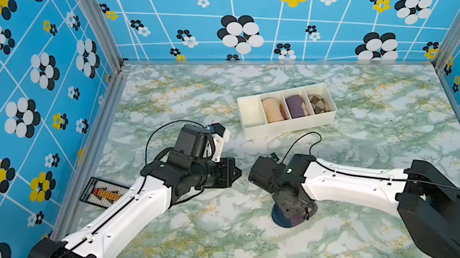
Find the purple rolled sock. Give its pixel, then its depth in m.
(294, 102), 1.048 m
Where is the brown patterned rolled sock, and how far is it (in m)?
(317, 102), 1.049 m
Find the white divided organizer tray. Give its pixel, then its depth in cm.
(270, 109), 102.2 cm
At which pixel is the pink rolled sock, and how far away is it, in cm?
(274, 112), 101.7 cm
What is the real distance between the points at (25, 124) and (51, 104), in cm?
12.0
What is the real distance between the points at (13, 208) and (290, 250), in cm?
64.5
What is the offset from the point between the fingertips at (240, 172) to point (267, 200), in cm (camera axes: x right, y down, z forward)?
7.1, 8.9, 6.3
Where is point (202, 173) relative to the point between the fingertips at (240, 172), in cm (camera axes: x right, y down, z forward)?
-7.3, -3.1, -13.2
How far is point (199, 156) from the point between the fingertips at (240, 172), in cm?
18.5
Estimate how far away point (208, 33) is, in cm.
116.9
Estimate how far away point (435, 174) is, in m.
0.49
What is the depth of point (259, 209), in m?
0.89
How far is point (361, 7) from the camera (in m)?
1.09
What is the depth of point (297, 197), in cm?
62.4
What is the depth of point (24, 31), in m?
0.80
